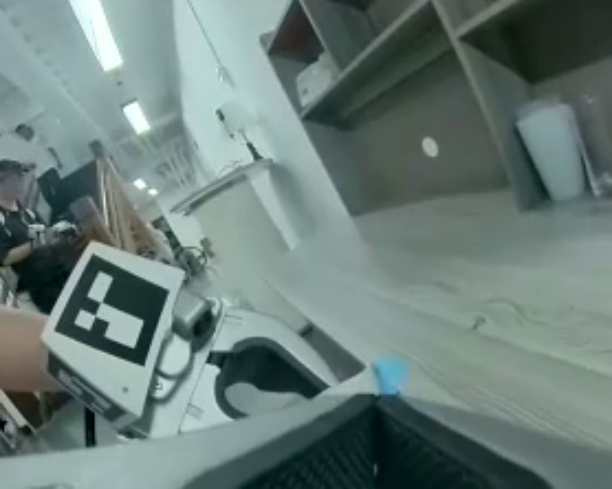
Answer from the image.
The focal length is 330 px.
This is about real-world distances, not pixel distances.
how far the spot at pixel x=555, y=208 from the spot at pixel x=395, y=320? 27.5 cm
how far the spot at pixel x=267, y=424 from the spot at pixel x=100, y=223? 284.8 cm
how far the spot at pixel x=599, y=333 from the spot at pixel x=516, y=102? 36.7 cm
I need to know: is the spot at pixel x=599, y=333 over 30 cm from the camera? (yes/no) no
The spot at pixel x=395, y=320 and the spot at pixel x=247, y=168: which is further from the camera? the spot at pixel x=247, y=168
